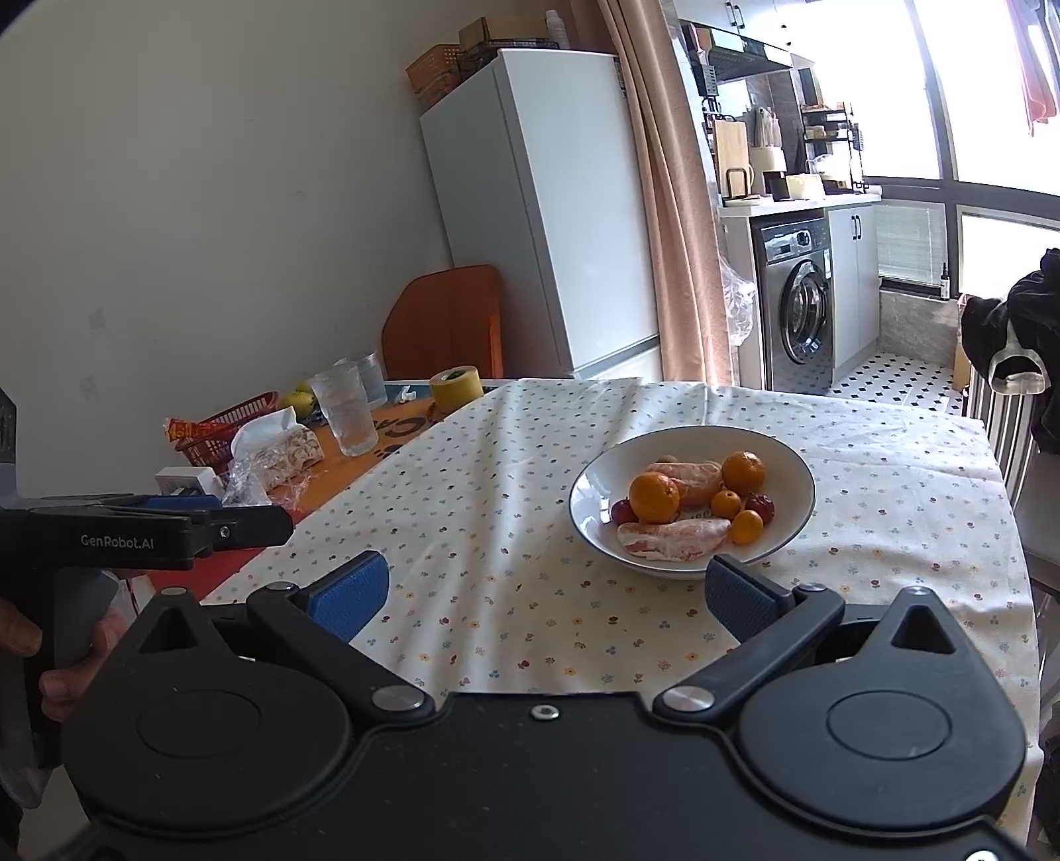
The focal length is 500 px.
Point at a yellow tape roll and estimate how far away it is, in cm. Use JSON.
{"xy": [456, 386], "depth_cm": 75.0}
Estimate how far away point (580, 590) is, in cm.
36.7
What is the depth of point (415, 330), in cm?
144.4
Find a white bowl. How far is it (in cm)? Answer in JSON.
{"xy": [590, 491], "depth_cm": 43.7}
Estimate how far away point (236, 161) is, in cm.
107.6
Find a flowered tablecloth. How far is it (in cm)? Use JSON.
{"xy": [504, 464], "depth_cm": 55.0}
